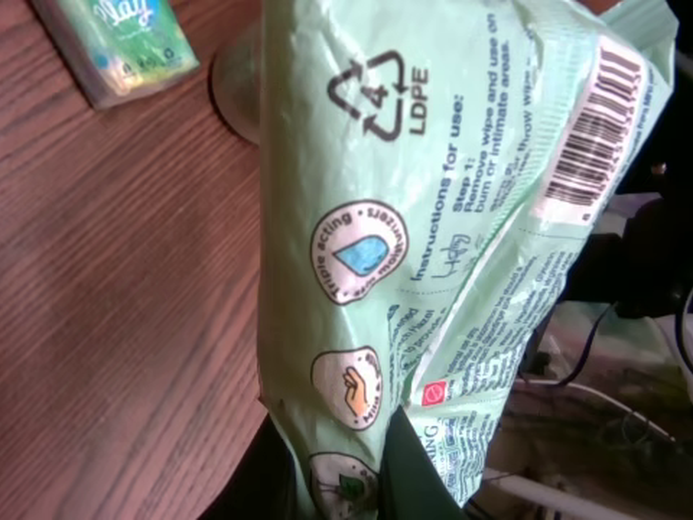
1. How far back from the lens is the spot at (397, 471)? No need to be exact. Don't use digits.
Seven centimetres.
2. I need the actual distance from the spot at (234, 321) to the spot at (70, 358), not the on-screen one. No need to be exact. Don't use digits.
Nine centimetres.
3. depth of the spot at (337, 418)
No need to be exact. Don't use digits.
Seven centimetres.
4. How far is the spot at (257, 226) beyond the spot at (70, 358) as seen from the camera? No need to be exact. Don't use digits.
Seven centimetres.
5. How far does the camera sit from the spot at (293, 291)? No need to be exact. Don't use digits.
Seven centimetres.
